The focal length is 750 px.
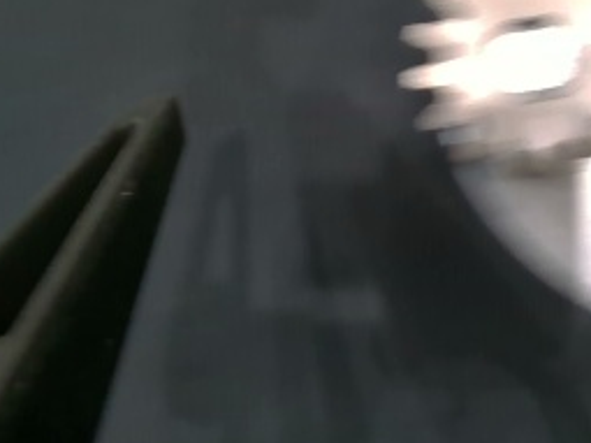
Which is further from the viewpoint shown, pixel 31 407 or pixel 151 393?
pixel 151 393

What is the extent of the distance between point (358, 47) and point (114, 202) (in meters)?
0.083

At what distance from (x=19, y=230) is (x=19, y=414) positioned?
0.024m

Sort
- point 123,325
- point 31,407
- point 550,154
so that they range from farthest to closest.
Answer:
point 550,154 > point 123,325 > point 31,407

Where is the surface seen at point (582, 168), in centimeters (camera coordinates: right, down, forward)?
(6.2, -1.1, 15.4)

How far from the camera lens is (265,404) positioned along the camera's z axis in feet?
0.567

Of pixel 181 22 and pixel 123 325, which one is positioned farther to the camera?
pixel 181 22

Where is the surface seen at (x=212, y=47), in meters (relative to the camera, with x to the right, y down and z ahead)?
(-0.018, -0.039, 0.170)

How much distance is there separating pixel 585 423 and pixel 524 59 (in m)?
0.082

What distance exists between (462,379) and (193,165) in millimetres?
76

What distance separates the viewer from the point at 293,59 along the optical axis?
168 millimetres

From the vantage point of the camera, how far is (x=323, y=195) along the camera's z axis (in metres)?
0.168

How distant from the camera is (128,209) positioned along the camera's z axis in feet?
0.338

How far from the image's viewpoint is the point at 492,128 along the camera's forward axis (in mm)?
144

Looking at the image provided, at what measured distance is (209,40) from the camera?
0.170m

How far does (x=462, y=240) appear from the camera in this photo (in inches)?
6.49

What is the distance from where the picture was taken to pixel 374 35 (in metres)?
0.165

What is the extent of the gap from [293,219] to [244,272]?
0.052 ft

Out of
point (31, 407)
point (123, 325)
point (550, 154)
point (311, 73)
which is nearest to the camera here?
point (31, 407)

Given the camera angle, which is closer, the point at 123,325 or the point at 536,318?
the point at 123,325

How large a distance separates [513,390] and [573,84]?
69 mm

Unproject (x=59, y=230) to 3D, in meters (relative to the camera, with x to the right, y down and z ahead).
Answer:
(-0.028, 0.001, 0.098)

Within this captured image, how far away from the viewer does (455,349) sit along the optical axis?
0.546 feet
